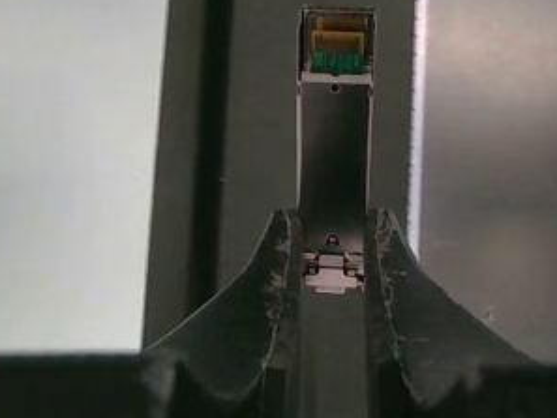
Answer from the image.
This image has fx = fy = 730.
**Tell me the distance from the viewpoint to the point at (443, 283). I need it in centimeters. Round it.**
45cm

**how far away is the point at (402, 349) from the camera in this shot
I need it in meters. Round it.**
0.08m

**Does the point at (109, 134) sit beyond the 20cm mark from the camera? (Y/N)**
Y

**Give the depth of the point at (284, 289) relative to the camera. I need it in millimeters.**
106mm

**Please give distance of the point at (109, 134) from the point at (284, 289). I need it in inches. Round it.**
10in

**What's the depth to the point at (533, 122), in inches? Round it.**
19in

